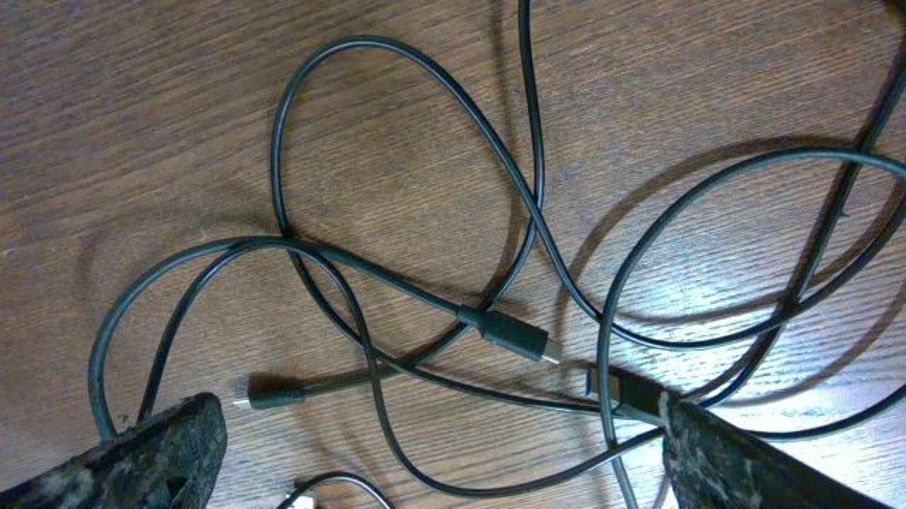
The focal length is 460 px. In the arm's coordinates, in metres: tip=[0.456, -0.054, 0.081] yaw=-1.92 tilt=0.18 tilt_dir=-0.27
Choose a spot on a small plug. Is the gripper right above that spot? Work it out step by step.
Small plug: pixel (514, 334)
Where the gripper would land: (453, 287)
Offset right in the picture ≈ 0.024 m
Offset up in the picture ≈ -0.015 m
Picture right, in the arm's axes = (cos(yaw), sin(yaw)) = (cos(-1.92), sin(-1.92)) = (-0.342, -0.940)
Picture up, in the arm's axes = (-sin(yaw), cos(yaw)) = (0.940, -0.342)
Move = offset right × picture right + offset up × picture up = 0.024 × (-0.342, -0.940) + (-0.015) × (0.940, -0.342) = (-0.022, -0.017) m
Target = tip + move = (0.456, -0.054) + (-0.022, -0.017) = (0.434, -0.071) m
Distance to move = √((-0.022)² + (-0.017)²) = 0.028 m
Lined up (within 0.02 m)? 0.028 ≥ 0.02, so no
